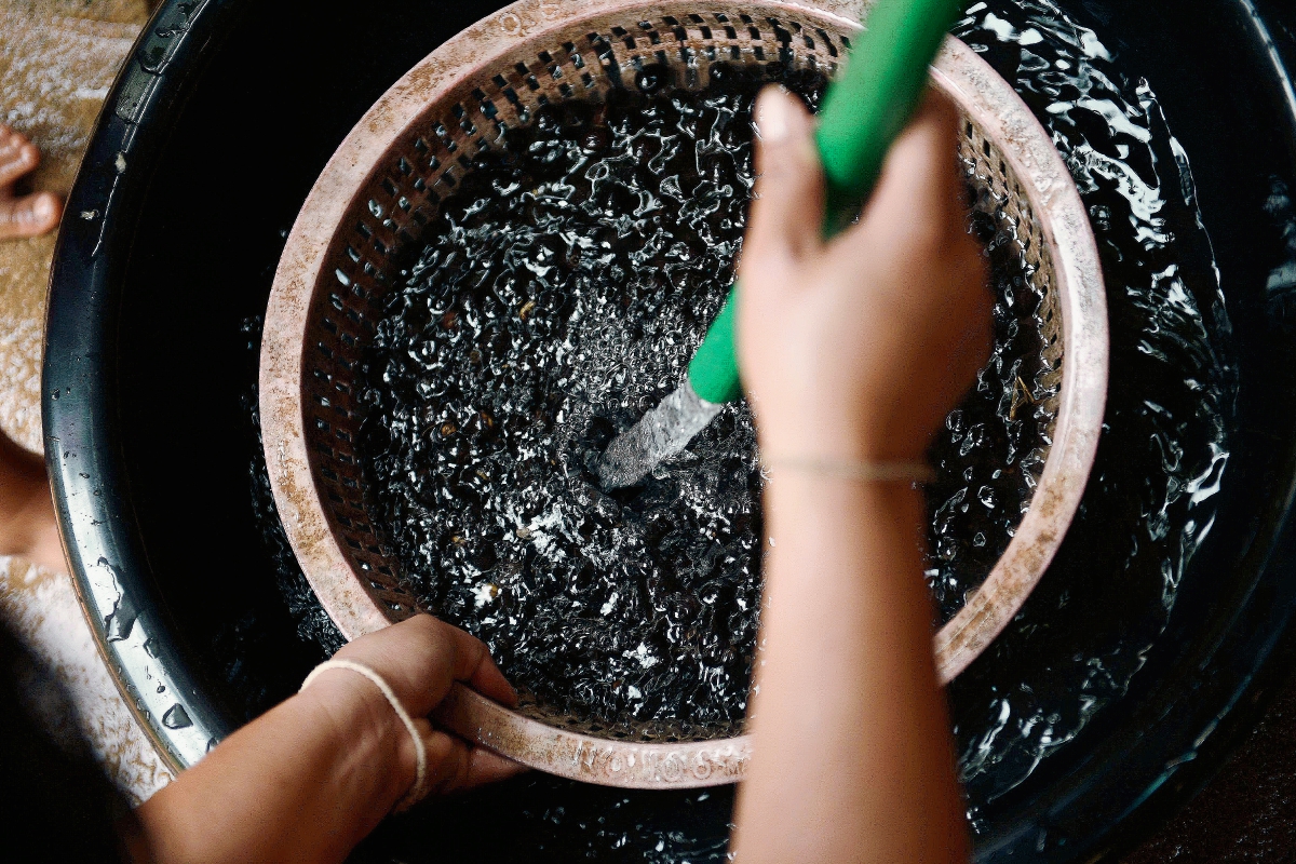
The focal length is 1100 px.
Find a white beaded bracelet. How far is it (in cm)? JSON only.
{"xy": [855, 469], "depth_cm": 34.7}
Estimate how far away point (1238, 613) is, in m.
0.490
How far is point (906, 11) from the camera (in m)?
0.331
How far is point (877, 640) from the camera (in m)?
0.344
